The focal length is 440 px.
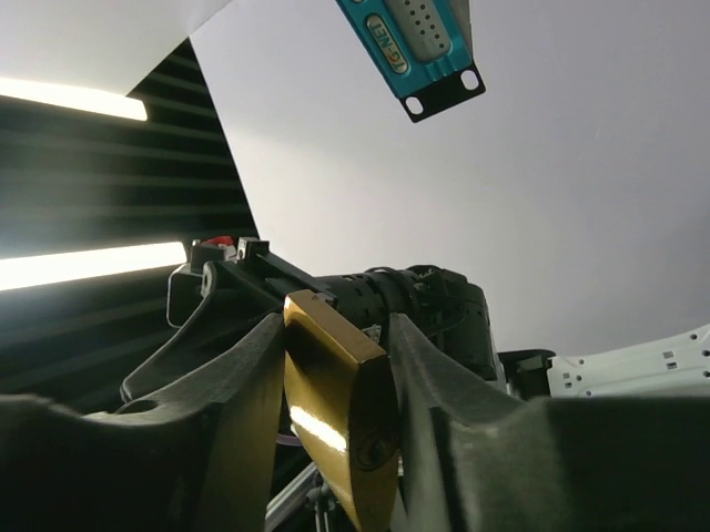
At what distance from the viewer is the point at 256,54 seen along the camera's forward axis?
3.035 ft

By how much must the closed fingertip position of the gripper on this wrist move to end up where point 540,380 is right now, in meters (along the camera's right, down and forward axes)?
(0.218, 0.110, 0.352)

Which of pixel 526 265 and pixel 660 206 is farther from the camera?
pixel 526 265

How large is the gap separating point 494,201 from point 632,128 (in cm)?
22.1

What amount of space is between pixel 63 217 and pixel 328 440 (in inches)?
95.59

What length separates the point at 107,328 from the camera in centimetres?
224.5

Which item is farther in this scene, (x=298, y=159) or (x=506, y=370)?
(x=298, y=159)

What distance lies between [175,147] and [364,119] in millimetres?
1919

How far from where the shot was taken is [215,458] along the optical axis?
0.066m

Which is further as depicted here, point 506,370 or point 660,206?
point 660,206

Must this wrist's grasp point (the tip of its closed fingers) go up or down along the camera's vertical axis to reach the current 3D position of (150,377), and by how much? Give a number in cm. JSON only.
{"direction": "down", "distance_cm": 2.2}

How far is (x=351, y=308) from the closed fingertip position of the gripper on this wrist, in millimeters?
102

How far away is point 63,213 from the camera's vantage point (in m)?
2.078

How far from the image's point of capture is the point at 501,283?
2.475 ft

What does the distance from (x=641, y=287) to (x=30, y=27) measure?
3.850ft

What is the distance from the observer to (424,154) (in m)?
0.781

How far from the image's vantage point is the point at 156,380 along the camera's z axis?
0.544 ft

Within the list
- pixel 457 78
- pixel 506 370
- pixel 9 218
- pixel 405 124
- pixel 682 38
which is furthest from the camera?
pixel 9 218

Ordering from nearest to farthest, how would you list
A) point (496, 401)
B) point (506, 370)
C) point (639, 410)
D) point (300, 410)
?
point (639, 410) < point (496, 401) < point (300, 410) < point (506, 370)

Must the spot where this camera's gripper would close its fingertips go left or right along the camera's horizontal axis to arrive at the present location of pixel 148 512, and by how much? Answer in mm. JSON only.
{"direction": "left", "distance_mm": 19}

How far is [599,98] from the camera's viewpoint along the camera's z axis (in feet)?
2.092

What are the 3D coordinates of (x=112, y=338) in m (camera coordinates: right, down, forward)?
(-1.282, 0.367, 2.256)

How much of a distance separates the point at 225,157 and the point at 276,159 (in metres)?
1.815

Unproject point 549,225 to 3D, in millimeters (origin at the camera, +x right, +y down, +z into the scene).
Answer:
(310, -69, 702)

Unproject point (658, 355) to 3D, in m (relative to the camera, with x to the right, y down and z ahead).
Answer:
(0.289, 0.084, 0.415)

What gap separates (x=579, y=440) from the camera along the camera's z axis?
1.30 inches

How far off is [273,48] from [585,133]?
0.630 metres
